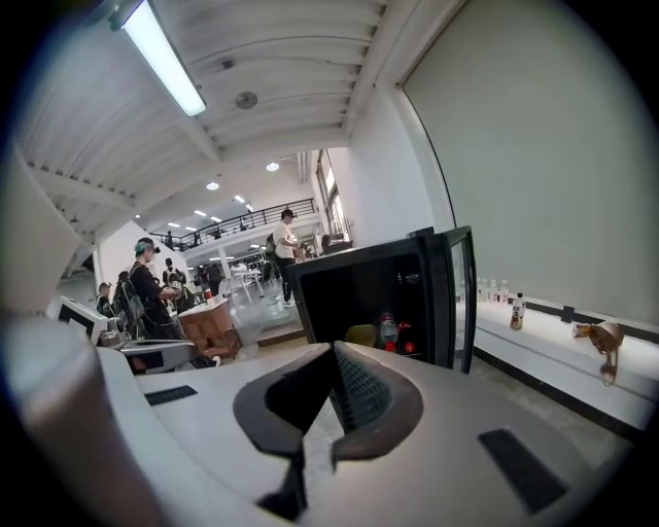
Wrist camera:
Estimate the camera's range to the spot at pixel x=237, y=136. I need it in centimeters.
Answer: It's roughly 175.6 centimeters from the lens.
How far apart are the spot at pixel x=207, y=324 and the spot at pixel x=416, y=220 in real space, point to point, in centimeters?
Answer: I'd say 298.3 centimeters.
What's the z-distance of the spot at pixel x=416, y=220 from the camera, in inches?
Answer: Maybe 57.4 inches.
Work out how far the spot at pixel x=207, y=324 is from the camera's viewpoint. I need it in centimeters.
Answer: Approximately 181.3 centimeters.
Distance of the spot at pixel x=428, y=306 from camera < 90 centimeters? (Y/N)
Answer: Y
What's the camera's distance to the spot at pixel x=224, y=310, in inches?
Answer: I'd estimate 81.9 inches.
